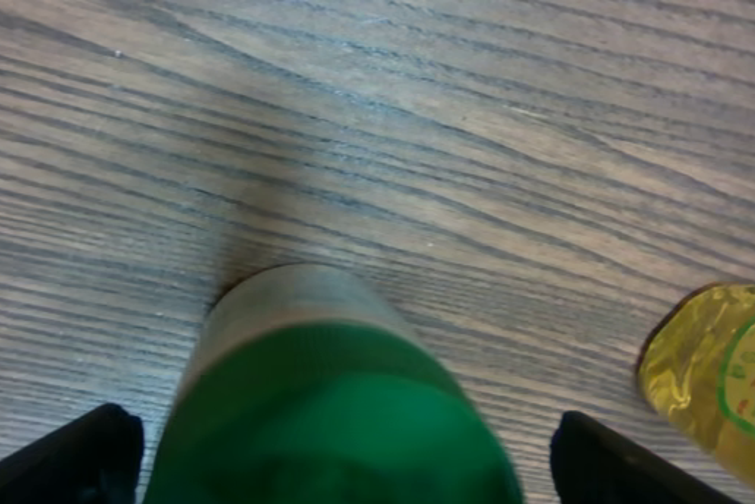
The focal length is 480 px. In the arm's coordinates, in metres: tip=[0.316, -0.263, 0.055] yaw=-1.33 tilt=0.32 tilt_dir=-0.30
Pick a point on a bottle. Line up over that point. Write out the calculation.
Bottle: at (723, 371)
Spot straight below the gripper: (306, 333)
Gap right in the picture ≈ 0.130 m
Gap up in the picture ≈ -0.009 m
Picture right, in the arm's axes = (cos(yaw), sin(yaw)) = (cos(-1.33), sin(-1.33)) = (0.238, -0.971)
Picture up, in the arm's axes = (-sin(yaw), cos(yaw)) = (0.971, 0.238)
Move = gap right × picture right + gap up × picture up = 0.130 × (0.238, -0.971) + (-0.009) × (0.971, 0.238) = (0.022, -0.128) m
Goal = tip + move = (0.316, -0.263) + (0.022, -0.128) = (0.338, -0.391) m
Distance to move = √(0.022² + (-0.128)²) = 0.130 m
Already lined up (within 0.02 m)? 0.130 ≥ 0.02, so no
